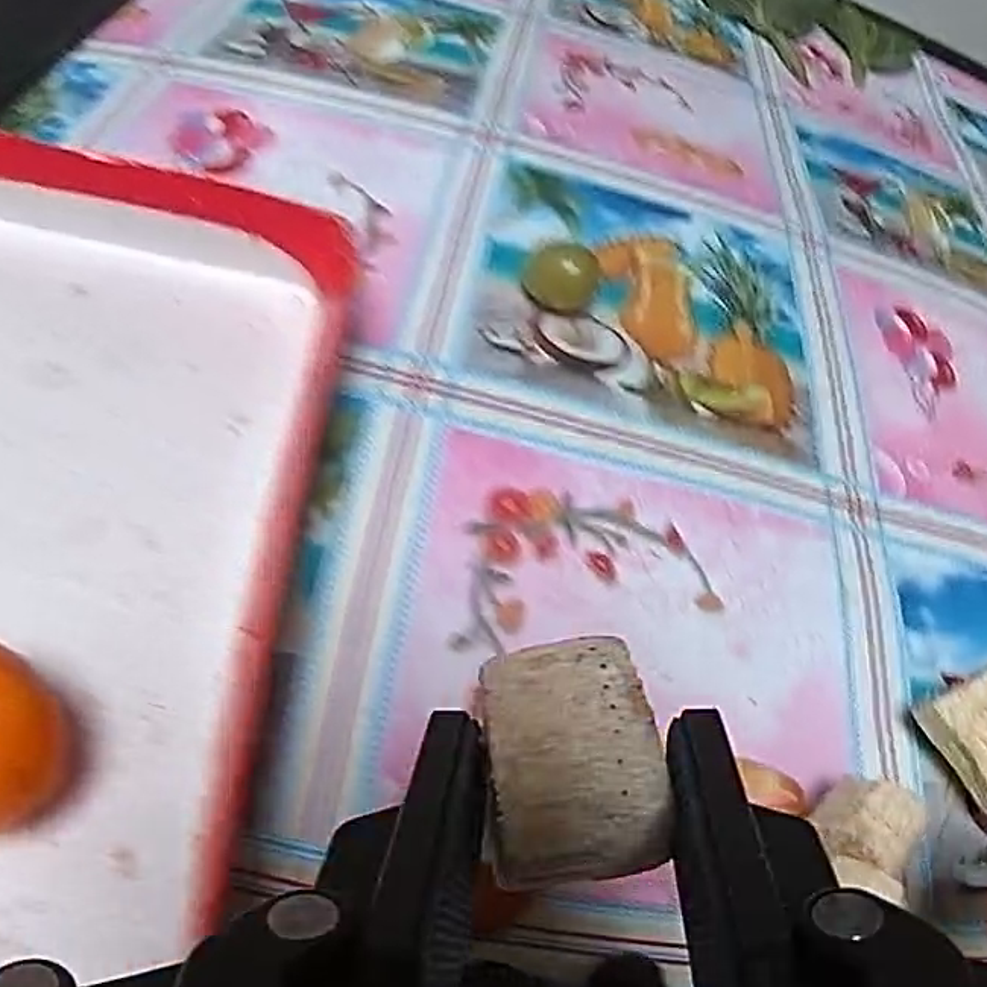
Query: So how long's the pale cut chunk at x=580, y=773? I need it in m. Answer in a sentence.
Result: My estimate is 0.031 m.
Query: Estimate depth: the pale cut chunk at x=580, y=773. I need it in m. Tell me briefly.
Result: 0.109 m from the camera.
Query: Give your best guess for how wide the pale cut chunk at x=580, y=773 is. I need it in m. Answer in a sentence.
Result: I'd put it at 0.021 m.
